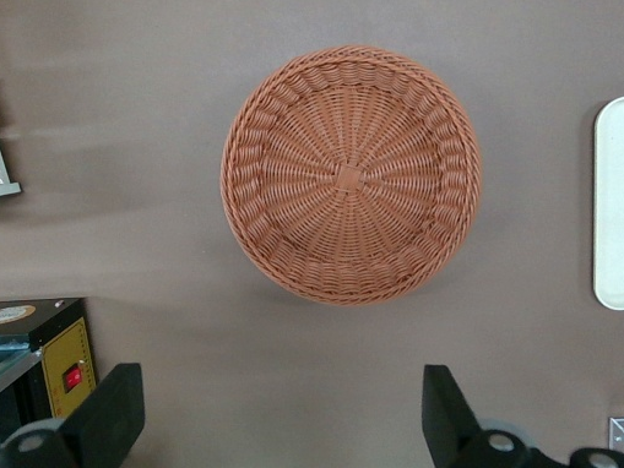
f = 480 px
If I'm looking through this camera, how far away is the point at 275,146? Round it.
0.57 m.
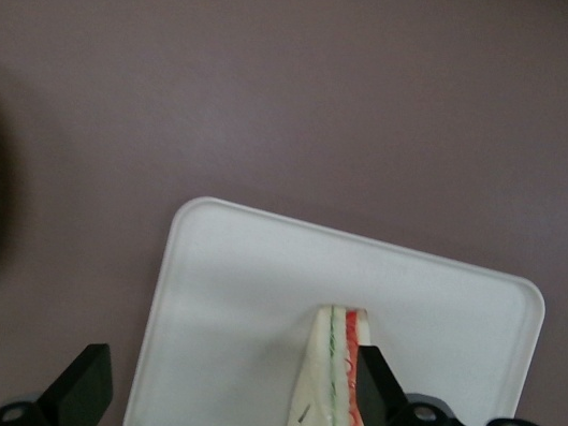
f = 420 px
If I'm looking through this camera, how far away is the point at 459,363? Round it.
0.43 m.
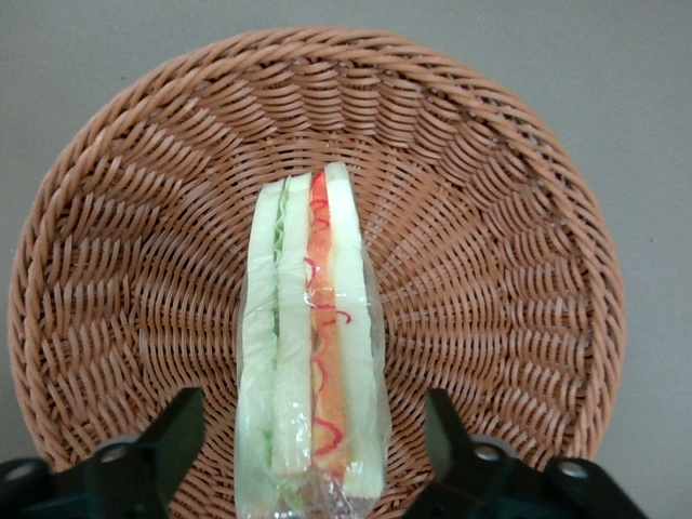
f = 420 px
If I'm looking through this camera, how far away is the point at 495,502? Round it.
0.09 m.
